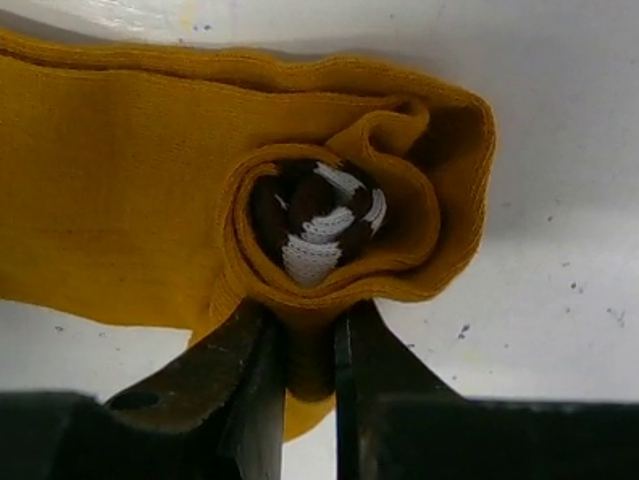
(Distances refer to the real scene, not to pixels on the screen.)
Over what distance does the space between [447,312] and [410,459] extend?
0.15 meters

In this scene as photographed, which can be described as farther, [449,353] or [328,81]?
[449,353]

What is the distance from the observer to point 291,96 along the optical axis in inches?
4.90

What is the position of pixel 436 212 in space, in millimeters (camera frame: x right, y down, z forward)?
(24, -6, 127)

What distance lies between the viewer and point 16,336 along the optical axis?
18.7cm

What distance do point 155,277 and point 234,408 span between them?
95 mm

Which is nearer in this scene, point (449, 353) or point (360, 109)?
point (360, 109)

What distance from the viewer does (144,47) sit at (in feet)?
0.41

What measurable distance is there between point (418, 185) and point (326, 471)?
15.0cm

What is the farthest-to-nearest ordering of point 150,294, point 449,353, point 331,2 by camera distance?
point 449,353 > point 150,294 > point 331,2

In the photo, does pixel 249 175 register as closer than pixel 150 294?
Yes

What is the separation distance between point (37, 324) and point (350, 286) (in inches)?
4.19

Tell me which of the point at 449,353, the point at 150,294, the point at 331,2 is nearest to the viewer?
the point at 331,2

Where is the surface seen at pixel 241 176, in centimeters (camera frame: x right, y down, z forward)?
(-1.6, -1.3, 12.8)

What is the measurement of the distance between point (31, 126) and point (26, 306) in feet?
0.22

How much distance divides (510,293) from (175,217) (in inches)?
3.62

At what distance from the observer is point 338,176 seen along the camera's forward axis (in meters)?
0.13

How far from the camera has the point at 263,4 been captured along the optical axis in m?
0.12

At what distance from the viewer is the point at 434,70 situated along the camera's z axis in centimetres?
12.8

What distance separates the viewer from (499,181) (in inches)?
5.80

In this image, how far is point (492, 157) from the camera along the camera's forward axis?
0.427ft

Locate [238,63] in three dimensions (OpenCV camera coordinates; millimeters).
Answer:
(-16, -35, 124)

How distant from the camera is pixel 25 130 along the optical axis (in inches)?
5.21
